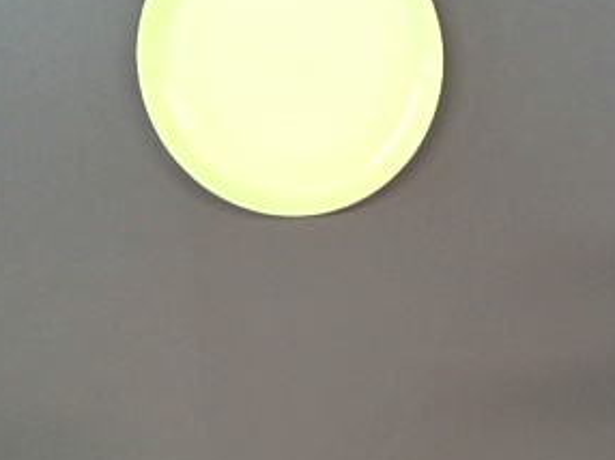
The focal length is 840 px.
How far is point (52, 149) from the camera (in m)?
0.53
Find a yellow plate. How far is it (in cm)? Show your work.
Position in the image: (291, 33)
Edges: (136, 58), (441, 58)
Size in the image = 441 - 136 = 305 px
Physical size: about 18.5 cm
Distance from the camera = focal length * physical size / size in the image = 840 * 18.5 / 305 = 51.0 cm
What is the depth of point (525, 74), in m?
0.52
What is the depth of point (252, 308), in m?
0.56
